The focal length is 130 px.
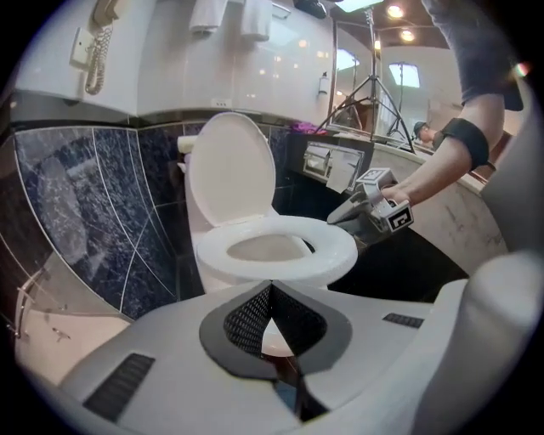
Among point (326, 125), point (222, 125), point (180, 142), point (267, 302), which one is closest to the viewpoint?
point (267, 302)

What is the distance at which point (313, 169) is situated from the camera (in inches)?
24.97

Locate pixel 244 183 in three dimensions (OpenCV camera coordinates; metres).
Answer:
(-0.103, -0.136, 0.521)

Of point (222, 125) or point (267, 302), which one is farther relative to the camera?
point (222, 125)

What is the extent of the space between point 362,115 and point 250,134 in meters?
0.981

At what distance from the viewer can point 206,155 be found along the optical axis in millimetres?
417

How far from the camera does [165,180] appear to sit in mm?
545

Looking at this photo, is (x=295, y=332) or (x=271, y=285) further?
(x=271, y=285)

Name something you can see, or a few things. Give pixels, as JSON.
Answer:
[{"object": "seat", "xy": [272, 247]}]

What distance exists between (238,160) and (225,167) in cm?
6.0

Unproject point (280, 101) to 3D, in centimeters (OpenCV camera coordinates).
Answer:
(6.8, -66.3, 59.8)

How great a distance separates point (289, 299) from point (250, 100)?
0.808 meters

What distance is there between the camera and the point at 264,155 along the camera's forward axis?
52.2 cm

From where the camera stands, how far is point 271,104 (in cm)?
59.1

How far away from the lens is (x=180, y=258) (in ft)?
2.606

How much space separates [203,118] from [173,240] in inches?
29.08

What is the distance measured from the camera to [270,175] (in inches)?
22.15

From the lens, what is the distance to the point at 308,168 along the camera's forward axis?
661 millimetres
